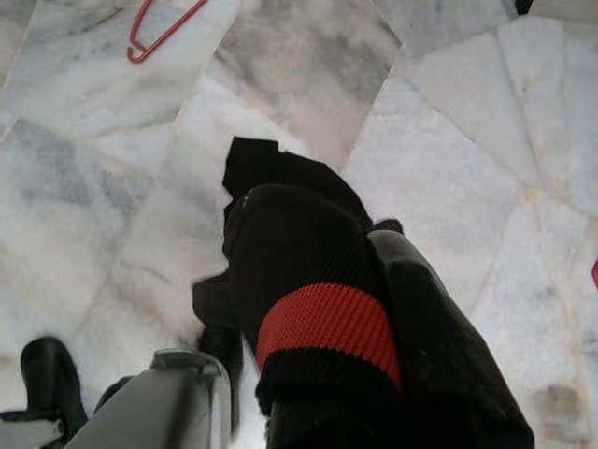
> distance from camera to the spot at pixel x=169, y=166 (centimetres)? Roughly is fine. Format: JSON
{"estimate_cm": 66}
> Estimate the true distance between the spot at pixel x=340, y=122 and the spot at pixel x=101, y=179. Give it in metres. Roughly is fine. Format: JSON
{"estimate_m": 0.43}
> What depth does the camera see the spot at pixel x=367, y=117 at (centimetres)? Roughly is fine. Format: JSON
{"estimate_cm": 70}
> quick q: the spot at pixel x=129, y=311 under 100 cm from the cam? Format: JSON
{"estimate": true}
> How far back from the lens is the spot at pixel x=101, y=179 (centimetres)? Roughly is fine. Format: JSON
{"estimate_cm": 64}
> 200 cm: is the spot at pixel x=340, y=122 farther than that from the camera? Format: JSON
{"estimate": false}
